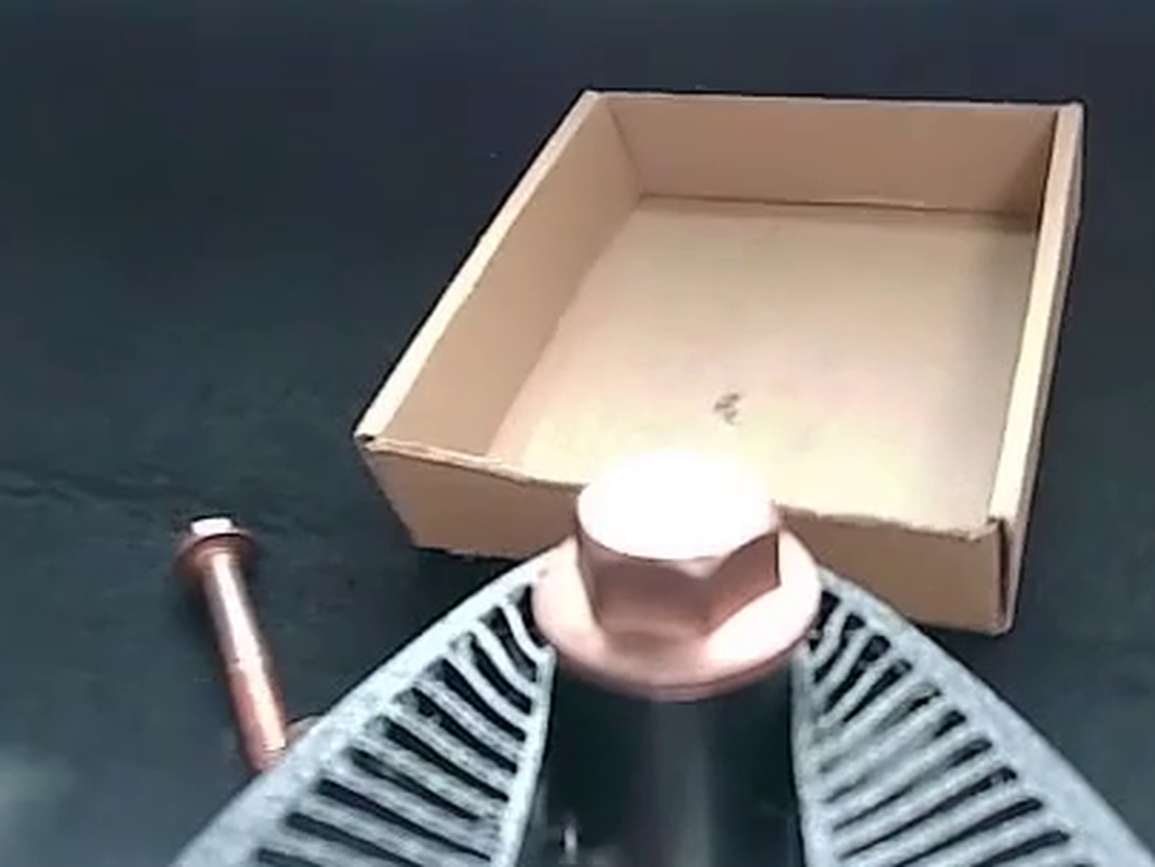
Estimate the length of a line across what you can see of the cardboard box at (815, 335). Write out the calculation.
Real span: about 15.9 cm
Opposite edges: (455, 281), (1047, 371)
Span in pixels = sqrt((1047 - 455)^2 + (371 - 281)^2) = 599 px
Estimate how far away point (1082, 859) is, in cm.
8.7
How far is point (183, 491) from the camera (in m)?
0.372
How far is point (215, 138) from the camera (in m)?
0.517
